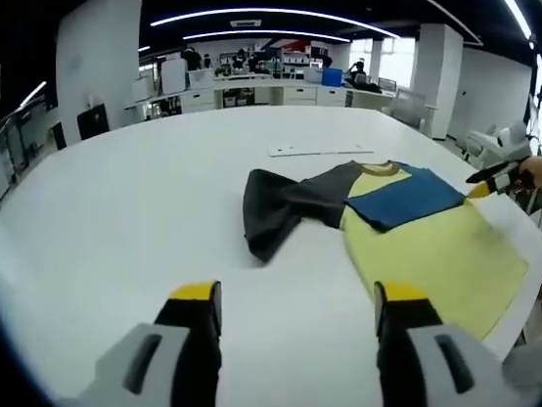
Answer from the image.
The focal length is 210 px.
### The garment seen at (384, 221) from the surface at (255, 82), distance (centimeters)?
251.8 cm.

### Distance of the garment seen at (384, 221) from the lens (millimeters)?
288 mm.

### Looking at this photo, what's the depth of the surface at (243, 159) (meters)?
0.489 m.

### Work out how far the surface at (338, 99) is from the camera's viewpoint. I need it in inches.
86.3 in.

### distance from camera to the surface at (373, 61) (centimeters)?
435.9 cm.

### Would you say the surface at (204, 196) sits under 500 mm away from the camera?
Yes.

